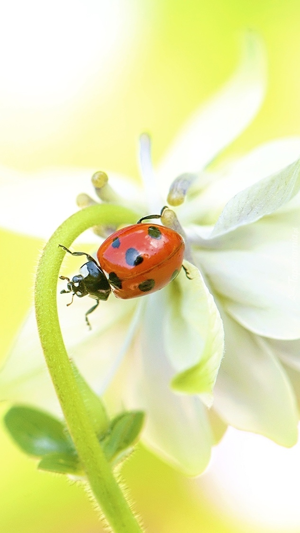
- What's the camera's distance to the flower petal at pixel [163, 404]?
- 0.070 m
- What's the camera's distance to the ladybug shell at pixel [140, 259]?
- 0.063 m
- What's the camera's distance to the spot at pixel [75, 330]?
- 0.068 m
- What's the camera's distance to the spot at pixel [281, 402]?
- 0.066 m
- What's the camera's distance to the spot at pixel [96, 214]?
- 0.061 m
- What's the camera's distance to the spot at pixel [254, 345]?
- 0.066 m
